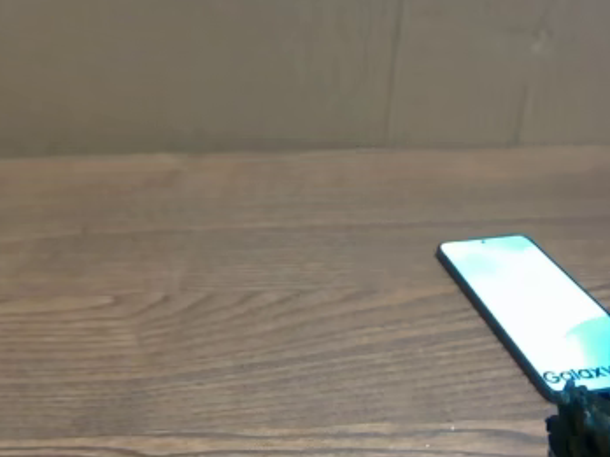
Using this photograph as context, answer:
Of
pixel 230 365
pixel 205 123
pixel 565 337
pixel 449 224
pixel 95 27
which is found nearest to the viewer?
pixel 230 365

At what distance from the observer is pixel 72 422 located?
29.5 centimetres

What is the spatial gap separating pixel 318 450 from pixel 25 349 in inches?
7.54

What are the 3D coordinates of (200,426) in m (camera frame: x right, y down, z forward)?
(-0.056, 0.105, 0.300)

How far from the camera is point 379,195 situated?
0.541 metres

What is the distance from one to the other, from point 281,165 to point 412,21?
0.194 meters

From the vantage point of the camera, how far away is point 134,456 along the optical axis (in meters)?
0.281

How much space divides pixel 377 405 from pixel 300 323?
79 millimetres

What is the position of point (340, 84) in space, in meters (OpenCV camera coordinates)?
(0.036, -0.152, 0.606)

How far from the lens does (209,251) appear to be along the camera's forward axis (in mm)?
445

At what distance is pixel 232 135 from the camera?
24.53 inches

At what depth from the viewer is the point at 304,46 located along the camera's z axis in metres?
0.581

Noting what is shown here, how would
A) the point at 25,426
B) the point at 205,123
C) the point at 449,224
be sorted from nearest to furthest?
the point at 25,426 → the point at 449,224 → the point at 205,123

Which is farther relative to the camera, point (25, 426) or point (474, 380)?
point (474, 380)

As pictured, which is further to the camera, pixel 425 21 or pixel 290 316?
pixel 425 21

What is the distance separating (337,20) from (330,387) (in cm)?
38.5

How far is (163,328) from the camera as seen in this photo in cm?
36.4

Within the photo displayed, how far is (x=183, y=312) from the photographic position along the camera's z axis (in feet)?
1.243

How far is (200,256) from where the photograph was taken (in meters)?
0.439

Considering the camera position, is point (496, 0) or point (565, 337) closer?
point (565, 337)

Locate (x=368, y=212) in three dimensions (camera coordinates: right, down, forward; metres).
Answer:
(0.054, -0.014, 0.509)

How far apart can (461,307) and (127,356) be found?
22.4cm

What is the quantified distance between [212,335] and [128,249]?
125 mm
